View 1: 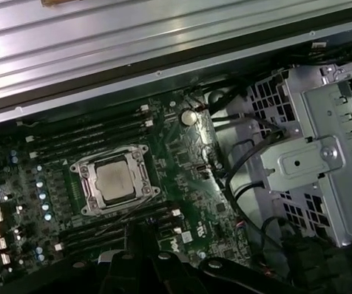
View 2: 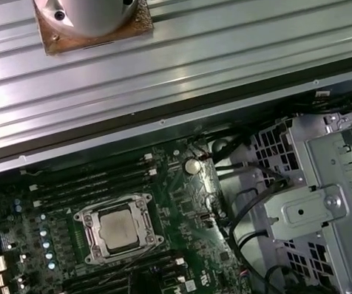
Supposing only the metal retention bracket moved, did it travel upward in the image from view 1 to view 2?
no
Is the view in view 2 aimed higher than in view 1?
yes
